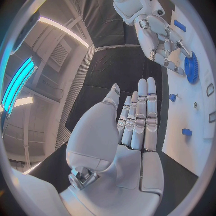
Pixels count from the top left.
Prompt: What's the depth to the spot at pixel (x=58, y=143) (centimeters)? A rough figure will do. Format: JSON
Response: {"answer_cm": 111}

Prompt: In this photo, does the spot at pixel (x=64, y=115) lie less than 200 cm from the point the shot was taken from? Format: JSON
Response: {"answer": true}

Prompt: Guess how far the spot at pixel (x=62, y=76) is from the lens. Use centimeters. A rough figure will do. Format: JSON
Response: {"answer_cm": 145}

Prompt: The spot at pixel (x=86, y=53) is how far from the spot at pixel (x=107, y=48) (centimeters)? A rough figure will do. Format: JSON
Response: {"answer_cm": 72}

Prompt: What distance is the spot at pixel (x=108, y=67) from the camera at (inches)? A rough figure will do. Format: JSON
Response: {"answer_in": 37}

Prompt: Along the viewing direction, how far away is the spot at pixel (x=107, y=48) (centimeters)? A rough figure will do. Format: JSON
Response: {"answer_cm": 107}

